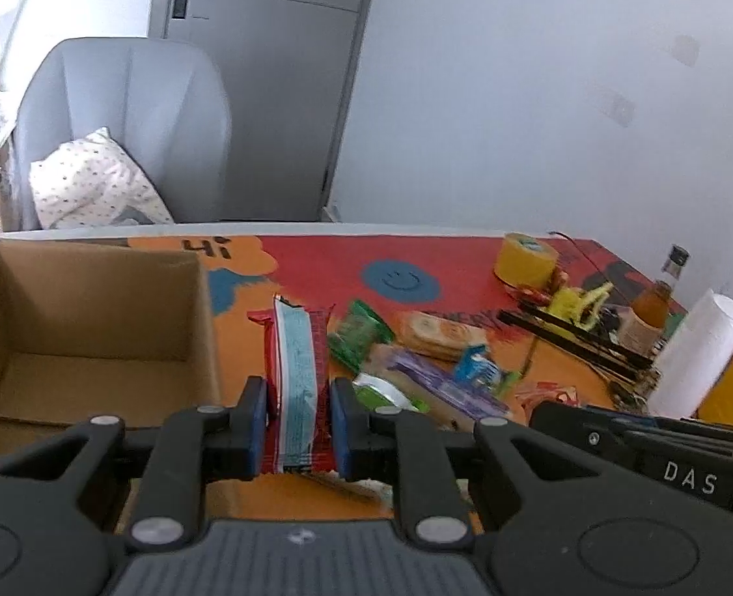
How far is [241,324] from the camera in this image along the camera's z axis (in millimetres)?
424

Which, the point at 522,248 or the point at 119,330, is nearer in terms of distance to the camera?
the point at 119,330

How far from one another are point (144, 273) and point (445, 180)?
124.1cm

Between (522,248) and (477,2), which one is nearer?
(522,248)

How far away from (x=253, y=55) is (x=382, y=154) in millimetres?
659

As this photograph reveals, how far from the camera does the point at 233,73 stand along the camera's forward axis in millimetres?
1737

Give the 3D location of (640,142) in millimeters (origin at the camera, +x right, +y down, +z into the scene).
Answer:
(560, -295, 823)

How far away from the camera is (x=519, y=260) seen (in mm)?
601

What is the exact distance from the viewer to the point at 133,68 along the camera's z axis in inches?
34.87

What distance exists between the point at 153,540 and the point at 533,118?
1.215 m

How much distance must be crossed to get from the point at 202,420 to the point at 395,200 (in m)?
1.656

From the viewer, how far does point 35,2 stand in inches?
47.86

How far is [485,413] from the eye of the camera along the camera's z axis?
1.179 feet

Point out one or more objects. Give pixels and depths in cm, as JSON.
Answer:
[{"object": "white paper roll", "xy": [700, 355], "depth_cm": 39.0}, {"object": "grey armchair", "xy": [124, 130], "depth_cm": 92.3}, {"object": "open cardboard box", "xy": [70, 352], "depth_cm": 31.1}]

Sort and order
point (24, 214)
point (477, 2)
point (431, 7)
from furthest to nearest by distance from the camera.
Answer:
point (431, 7), point (477, 2), point (24, 214)

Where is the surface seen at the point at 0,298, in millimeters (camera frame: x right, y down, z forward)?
(-253, 3, 269)

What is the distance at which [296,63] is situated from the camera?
5.955 feet

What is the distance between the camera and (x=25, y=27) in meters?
1.246
